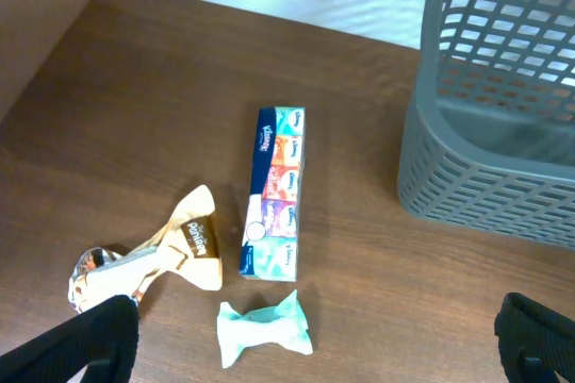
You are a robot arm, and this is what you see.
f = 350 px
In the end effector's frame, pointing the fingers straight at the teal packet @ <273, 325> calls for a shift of 7 cm to the left and 27 cm down.
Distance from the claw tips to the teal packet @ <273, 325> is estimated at 37 cm.
